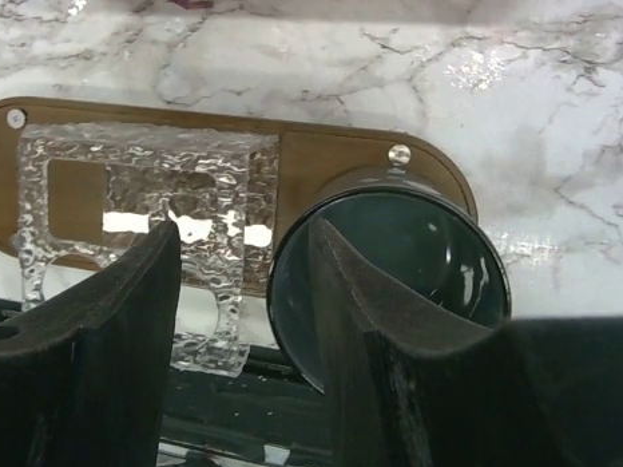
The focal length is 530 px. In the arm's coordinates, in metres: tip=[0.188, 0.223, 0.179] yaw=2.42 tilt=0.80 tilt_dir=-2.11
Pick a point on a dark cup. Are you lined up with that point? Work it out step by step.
Dark cup: pixel (389, 213)
Where the gripper would land if lowered vertically: (305, 177)
Error right in the picture ~ 0.045 m
Error up in the picture ~ -0.018 m
Picture right, in the arm's axes = (cos(yaw), sin(yaw)) = (cos(2.42), sin(2.42)) = (-0.751, 0.661)
Picture up, in the arm's axes = (-sin(yaw), cos(yaw)) = (-0.661, -0.751)
Move = error right * picture right + error up * picture up = 0.045 * (-0.751, 0.661) + (-0.018) * (-0.661, -0.751) = (-0.022, 0.043) m
Goal = tip + move = (0.188, 0.223) + (-0.022, 0.043) = (0.166, 0.266) m
Distance to move = sqrt((-0.022)**2 + 0.043**2) = 0.048 m
Lined up (within 0.02 m)? 0.048 >= 0.02, so no
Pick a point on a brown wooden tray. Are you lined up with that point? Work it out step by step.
Brown wooden tray: pixel (318, 153)
Where the gripper would land if lowered vertically: (305, 177)
Error right in the picture ~ 0.008 m
Error up in the picture ~ 0.012 m
Picture right, in the arm's axes = (cos(yaw), sin(yaw)) = (cos(2.42), sin(2.42)) = (-0.751, 0.661)
Picture up, in the arm's axes = (-sin(yaw), cos(yaw)) = (-0.661, -0.751)
Move = error right * picture right + error up * picture up = 0.008 * (-0.751, 0.661) + 0.012 * (-0.661, -0.751) = (-0.014, -0.004) m
Goal = tip + move = (0.188, 0.223) + (-0.014, -0.004) = (0.174, 0.219) m
Distance to move = sqrt((-0.014)**2 + (-0.004)**2) = 0.015 m
Lined up (within 0.02 m)? 0.015 < 0.02, so yes
